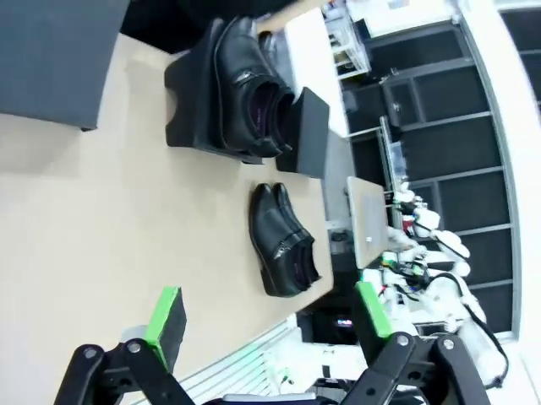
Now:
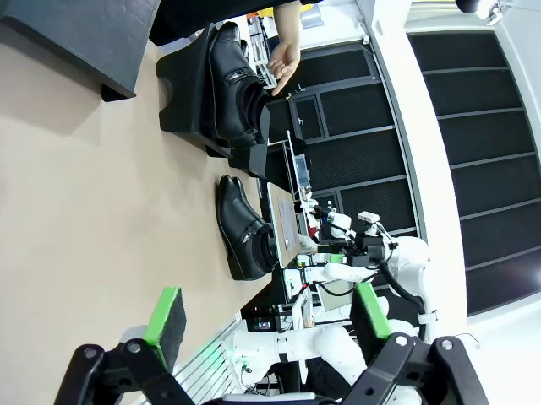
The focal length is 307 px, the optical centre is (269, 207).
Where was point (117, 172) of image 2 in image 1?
[101, 200]
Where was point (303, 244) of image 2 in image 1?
[394, 238]
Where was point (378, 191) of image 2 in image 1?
[475, 183]
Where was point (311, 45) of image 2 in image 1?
[402, 27]
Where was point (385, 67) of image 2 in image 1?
[477, 49]
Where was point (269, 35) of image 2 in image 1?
[355, 19]
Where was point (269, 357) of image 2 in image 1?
[314, 370]
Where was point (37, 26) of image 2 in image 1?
out of view
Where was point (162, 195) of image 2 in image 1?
[165, 215]
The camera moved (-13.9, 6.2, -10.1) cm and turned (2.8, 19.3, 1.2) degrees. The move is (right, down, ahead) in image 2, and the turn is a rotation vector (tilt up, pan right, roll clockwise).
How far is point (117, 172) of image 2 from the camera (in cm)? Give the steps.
Match in image 1: (101, 200)
Lens distortion: too large to triangulate
Depth by eye ≈ 38.7 cm
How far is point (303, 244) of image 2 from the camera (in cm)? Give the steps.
Match in image 1: (394, 238)
Lens distortion: too large to triangulate
Depth by eye ≈ 344.4 cm
